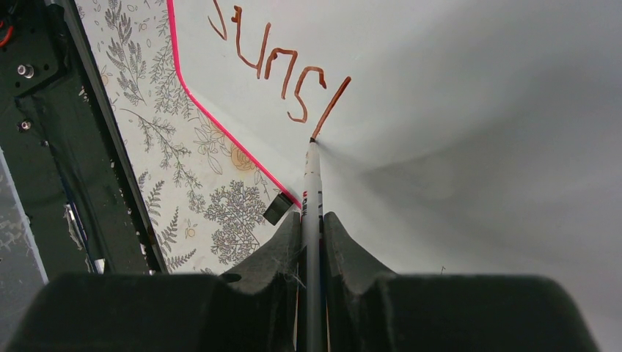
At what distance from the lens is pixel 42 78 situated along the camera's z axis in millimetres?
315

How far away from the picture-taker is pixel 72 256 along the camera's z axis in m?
0.32

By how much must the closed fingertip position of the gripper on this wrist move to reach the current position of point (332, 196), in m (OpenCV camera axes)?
(0.013, -0.007, 0.067)

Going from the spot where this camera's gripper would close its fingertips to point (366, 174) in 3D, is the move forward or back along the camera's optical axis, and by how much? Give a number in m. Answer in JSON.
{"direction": "forward", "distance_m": 0.043}

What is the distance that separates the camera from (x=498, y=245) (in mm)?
166

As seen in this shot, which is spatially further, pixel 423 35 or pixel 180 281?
pixel 423 35

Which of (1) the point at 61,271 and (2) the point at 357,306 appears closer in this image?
(2) the point at 357,306

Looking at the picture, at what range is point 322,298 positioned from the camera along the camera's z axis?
3.90 inches

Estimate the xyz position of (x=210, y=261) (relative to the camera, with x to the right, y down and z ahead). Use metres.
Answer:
(-0.097, 0.076, 0.293)

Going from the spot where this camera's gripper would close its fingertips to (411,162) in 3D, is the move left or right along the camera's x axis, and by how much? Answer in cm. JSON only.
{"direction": "right", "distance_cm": 5.2}

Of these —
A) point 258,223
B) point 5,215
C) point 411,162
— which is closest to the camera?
point 411,162

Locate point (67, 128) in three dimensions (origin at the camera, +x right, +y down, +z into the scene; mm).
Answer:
(-252, -52, 319)

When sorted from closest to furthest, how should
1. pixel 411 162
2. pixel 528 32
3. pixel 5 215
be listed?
pixel 528 32 < pixel 411 162 < pixel 5 215

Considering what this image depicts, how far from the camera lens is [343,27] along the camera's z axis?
0.449 ft

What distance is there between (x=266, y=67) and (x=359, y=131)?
6.4cm

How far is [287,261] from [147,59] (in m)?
0.29

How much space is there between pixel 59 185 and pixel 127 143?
0.09m

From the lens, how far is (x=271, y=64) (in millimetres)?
173

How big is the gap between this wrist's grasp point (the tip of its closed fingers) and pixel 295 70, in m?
0.08

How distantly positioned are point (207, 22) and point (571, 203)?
8.15 inches

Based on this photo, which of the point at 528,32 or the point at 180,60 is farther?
the point at 180,60

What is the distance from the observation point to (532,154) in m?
0.13

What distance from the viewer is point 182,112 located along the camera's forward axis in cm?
29.3

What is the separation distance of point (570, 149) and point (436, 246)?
3.76 inches

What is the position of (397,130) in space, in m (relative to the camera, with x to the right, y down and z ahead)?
(0.042, -0.025, 0.159)

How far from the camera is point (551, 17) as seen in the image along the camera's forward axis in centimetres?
10.1

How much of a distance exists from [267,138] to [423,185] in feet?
0.36
